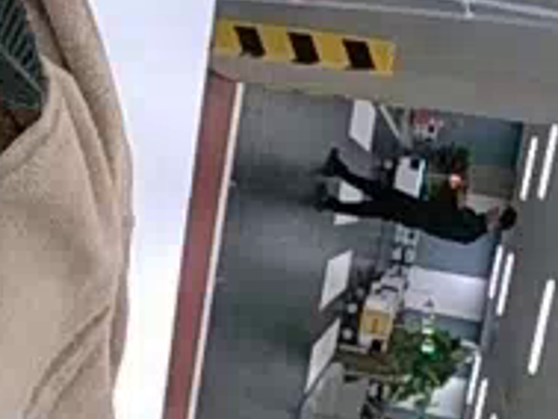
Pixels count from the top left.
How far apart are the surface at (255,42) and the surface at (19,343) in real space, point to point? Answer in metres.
2.02 m
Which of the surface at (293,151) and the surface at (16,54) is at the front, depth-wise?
I'd say the surface at (16,54).
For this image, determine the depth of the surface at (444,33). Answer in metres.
2.09 m or so.
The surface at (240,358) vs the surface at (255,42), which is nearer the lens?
The nearer one is the surface at (255,42).
